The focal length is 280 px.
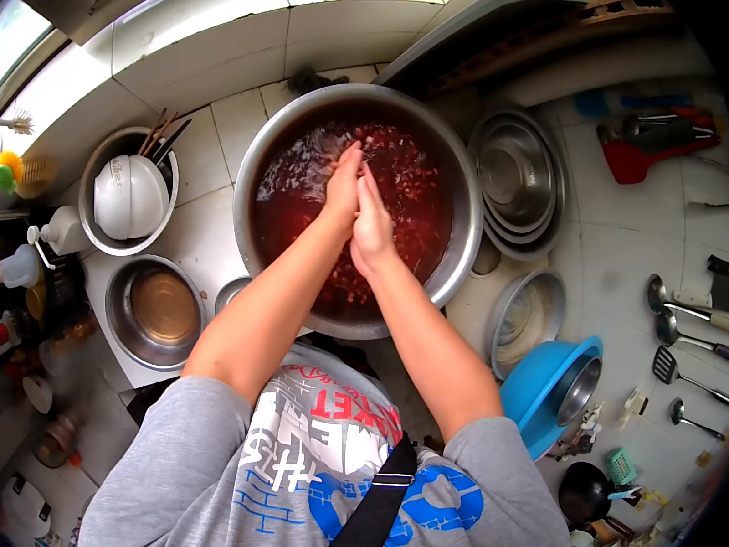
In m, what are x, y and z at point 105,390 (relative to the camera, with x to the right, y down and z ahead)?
(-0.605, 0.280, 0.405)

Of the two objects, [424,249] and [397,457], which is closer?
[397,457]

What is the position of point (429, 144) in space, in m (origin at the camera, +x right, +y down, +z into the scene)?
(0.127, -0.243, 0.485)

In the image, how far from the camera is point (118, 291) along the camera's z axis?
381 mm

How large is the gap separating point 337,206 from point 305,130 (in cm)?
16.3

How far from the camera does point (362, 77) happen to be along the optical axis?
0.491 metres

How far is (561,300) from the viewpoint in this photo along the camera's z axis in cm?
64.4

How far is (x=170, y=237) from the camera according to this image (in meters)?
0.423

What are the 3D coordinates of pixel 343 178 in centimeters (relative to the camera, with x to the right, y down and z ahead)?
(-2.7, -13.0, 36.6)

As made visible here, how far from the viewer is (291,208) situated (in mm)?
424

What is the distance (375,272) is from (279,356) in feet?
0.527

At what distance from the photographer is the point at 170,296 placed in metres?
0.444

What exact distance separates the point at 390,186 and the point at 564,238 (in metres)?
0.521

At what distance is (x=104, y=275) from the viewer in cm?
39.8

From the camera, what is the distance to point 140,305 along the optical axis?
1.421 ft

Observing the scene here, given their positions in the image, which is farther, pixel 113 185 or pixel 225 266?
pixel 225 266

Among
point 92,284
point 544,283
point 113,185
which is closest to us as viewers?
point 113,185

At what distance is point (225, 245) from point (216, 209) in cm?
7.3

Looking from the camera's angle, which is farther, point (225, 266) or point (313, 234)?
point (225, 266)

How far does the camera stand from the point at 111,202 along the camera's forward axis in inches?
11.62

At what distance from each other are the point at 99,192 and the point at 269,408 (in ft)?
1.391

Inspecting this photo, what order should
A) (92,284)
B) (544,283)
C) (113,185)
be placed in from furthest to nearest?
(544,283) → (92,284) → (113,185)

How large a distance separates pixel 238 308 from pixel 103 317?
0.447 m
